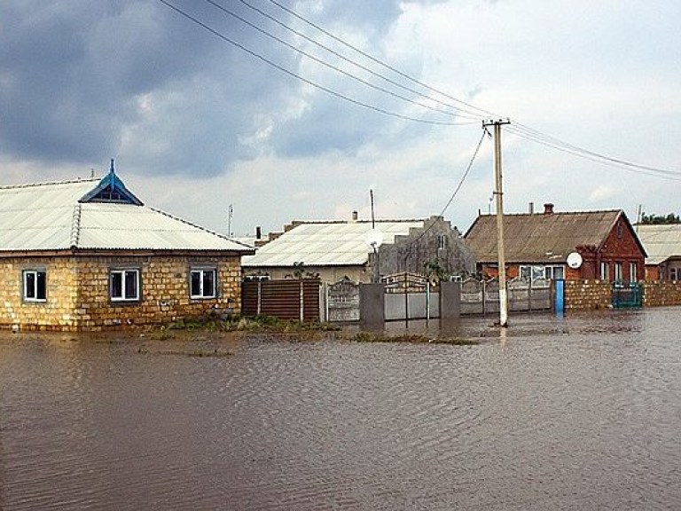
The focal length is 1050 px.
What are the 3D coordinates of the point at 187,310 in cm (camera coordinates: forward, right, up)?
(3431, -500, -181)

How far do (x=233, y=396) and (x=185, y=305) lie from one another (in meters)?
17.4

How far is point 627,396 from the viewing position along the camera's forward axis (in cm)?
1698

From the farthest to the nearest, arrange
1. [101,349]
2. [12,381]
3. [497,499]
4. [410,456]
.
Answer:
[101,349], [12,381], [410,456], [497,499]

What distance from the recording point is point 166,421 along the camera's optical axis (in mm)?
14469

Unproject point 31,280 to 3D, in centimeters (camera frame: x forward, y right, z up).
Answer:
(3316, -976, -80)

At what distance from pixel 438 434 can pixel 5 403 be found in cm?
728

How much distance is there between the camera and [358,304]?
3825 cm

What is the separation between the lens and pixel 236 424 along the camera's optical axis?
46.8 feet

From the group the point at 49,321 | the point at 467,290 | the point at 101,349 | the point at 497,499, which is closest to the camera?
the point at 497,499

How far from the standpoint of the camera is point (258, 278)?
4312cm

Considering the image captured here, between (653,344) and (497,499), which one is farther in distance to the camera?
(653,344)

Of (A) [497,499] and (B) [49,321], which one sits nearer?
(A) [497,499]

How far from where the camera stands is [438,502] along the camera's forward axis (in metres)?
9.73

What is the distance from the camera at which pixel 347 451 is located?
12289 mm

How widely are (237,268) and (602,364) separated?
55.3 feet

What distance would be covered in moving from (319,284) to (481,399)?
20.6 m

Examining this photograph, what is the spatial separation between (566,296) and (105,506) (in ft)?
140

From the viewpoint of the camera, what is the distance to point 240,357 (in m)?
24.2

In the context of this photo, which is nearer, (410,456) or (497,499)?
(497,499)

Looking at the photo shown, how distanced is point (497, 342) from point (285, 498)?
1919cm

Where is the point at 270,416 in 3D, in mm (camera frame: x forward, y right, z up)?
(15047, -997, -2306)

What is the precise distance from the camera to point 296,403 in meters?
16.4
